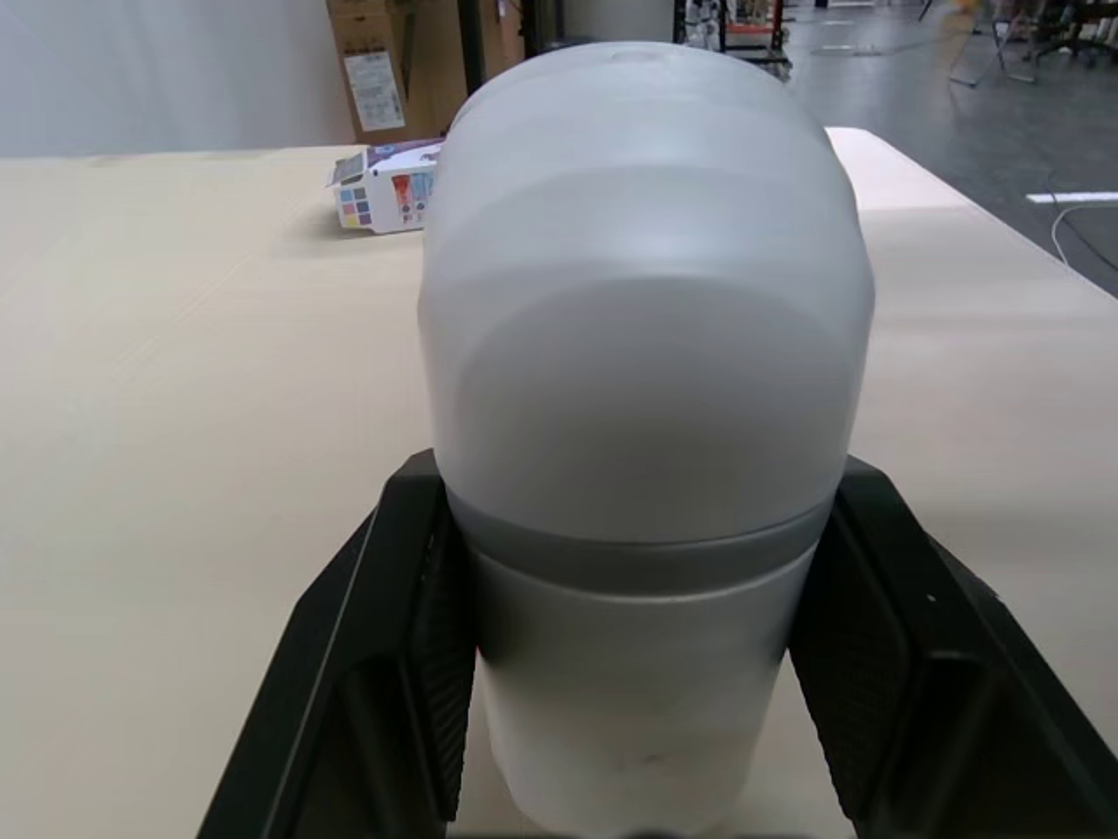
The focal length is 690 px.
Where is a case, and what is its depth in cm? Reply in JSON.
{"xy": [647, 350], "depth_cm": 5.7}
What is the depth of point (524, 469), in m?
0.062
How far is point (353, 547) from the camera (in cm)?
6.8
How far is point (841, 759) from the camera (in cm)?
7.3
